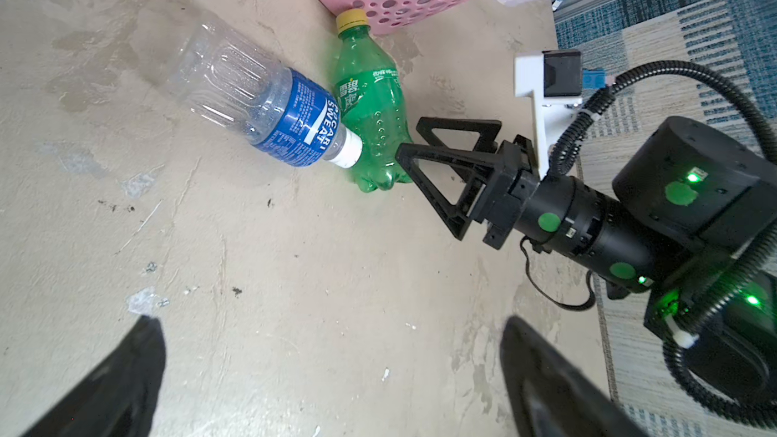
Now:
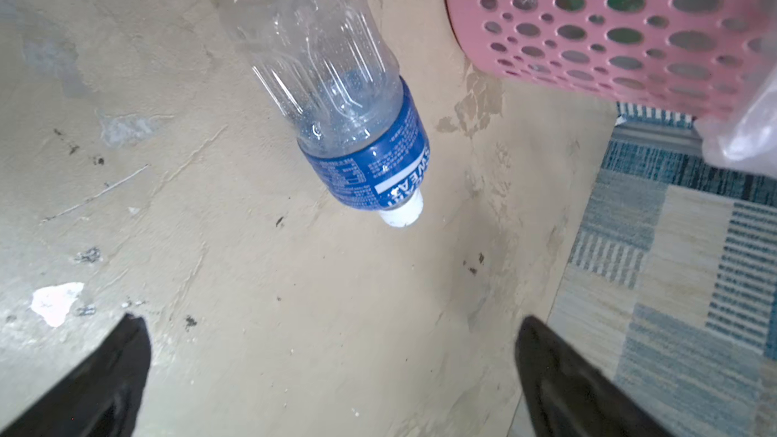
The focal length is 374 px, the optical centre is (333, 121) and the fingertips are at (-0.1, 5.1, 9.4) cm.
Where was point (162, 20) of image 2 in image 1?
[132, 113]
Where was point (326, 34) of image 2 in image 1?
[217, 67]
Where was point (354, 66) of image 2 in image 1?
[244, 75]
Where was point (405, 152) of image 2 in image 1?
[309, 109]
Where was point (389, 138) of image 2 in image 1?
[292, 106]
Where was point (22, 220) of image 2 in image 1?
[103, 259]
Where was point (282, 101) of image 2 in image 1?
[219, 120]
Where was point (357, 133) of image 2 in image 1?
[271, 113]
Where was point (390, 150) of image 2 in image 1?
[298, 112]
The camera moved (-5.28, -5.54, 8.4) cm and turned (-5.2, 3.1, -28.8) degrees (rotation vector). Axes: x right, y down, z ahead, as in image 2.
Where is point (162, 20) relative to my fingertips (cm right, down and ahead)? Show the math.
In image 1: (132, 113)
Lens distortion: small, but non-square pixels can throw off triangulation
Depth by eye ~ 15.8 cm
Right of the camera ~ -7.2 cm
Down from the camera ~ -4.0 cm
Offset = (right, down, depth) - fingertips = (-7.2, -4.0, 15.8) - (-0.1, 5.1, 9.4) = (-7.1, -9.1, 6.4) cm
Would the fingertips close on that exact spot? no
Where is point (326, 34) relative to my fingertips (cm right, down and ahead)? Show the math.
In image 1: (217, 67)
Lens distortion: small
Corrected for the turn = (217, 67) rotated by (5.2, -3.1, 28.8) degrees = (243, -25)
Disparity in x = 243 - 326 = -83 px
Pixels from centre = 243 - 333 = -90 px
Depth = (focal length * move right - pixels from centre * move ahead) / disparity = (374 * (-5.28) - (-90) * 8.4) / (-83) = (-1974.72 - (-756)) / (-83) = -1218.72 / (-83) = 14.7 cm
Right of the camera ~ -0.2 cm
Down from the camera ~ -3.2 cm
Offset = (right, down, depth) - fingertips = (-0.2, -3.2, 14.7) - (-0.1, 5.1, 9.4) = (-0.1, -8.3, 5.3) cm
Would the fingertips close on that exact spot? no
